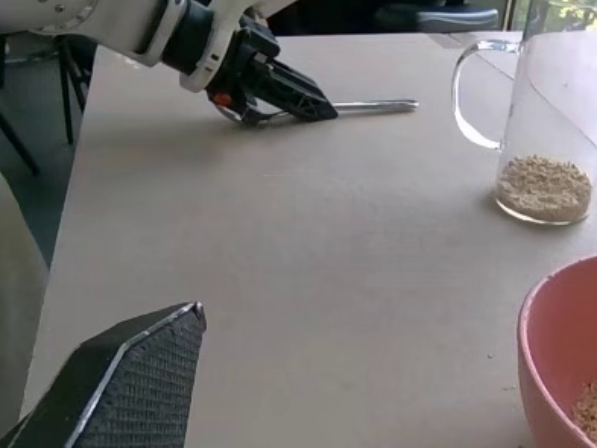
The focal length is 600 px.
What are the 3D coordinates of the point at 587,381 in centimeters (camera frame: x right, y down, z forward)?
(11.3, 6.2, 22.3)

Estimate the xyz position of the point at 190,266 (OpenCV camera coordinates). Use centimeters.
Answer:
(-5.6, 2.3, 32.5)

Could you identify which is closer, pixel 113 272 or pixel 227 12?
pixel 113 272

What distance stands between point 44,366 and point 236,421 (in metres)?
0.09

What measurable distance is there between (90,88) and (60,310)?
0.30 m

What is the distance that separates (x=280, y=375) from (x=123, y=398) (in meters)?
0.19

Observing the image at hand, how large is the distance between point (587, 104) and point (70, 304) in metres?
0.29

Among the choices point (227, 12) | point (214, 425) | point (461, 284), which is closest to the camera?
point (214, 425)

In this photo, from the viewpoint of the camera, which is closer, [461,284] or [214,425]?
[214,425]

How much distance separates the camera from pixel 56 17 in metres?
0.38

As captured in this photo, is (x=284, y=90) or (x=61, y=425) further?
(x=284, y=90)

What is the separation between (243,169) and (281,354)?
0.584ft

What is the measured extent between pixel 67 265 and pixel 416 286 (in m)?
0.18

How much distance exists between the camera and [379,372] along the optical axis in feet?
0.83

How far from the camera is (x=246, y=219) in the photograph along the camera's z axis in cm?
36.3

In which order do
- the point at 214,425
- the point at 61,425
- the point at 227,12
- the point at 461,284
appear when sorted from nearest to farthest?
the point at 61,425
the point at 214,425
the point at 461,284
the point at 227,12

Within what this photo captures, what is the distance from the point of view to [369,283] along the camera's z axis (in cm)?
31.1

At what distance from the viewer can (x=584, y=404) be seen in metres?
0.22

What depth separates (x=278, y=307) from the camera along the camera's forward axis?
11.60 inches

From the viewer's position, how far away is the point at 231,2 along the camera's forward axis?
1.387 feet

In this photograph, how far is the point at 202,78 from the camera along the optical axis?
0.43 metres

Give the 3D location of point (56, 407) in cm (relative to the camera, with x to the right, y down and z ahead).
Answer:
(-2.6, 2.0, 6.7)

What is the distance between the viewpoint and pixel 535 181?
0.35 m
